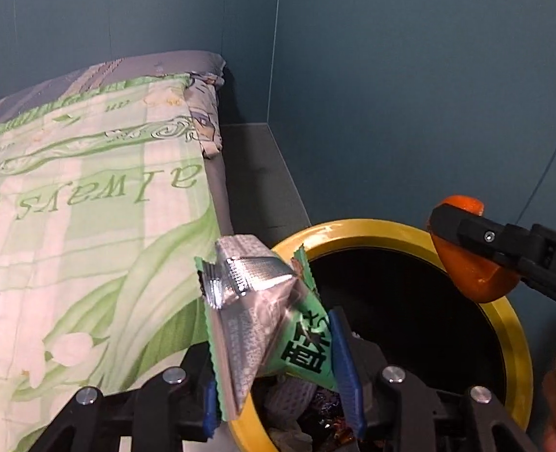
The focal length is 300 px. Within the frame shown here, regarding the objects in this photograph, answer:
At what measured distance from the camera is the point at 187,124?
1.842 ft

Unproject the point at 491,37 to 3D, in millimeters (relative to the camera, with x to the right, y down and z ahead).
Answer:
(279, -257, 258)

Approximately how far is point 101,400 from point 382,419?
0.075 m

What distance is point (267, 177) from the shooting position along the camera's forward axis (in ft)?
4.218

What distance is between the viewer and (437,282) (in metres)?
0.277

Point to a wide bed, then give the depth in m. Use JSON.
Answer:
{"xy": [55, 226], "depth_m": 0.344}

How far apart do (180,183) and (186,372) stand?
0.389 metres

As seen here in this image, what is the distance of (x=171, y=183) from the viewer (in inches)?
16.78

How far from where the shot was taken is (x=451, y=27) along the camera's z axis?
32.2 cm

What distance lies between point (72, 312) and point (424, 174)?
54.9 centimetres

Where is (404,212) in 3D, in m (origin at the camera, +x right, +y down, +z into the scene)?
(0.242, -0.027, 0.536)

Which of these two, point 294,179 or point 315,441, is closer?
point 315,441

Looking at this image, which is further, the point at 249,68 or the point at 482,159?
the point at 249,68

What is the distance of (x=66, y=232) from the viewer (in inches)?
13.30

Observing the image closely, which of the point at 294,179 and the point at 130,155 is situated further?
the point at 294,179

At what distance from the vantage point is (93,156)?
18.47 inches

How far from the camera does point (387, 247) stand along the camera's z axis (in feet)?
0.938

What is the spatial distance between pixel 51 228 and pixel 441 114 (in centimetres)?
61.4
